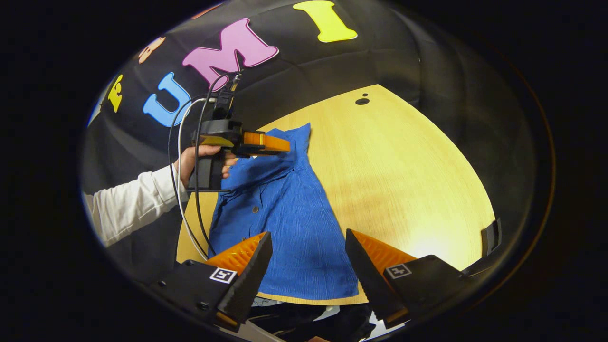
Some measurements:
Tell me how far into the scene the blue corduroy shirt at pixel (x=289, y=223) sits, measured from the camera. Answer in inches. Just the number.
12.1

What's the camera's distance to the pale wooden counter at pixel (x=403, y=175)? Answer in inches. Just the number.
10.1

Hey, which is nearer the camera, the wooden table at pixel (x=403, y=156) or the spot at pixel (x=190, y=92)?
wooden table at pixel (x=403, y=156)

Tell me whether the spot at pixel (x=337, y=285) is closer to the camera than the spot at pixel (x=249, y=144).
Yes.

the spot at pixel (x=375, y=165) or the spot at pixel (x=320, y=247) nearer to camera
spot at pixel (x=320, y=247)

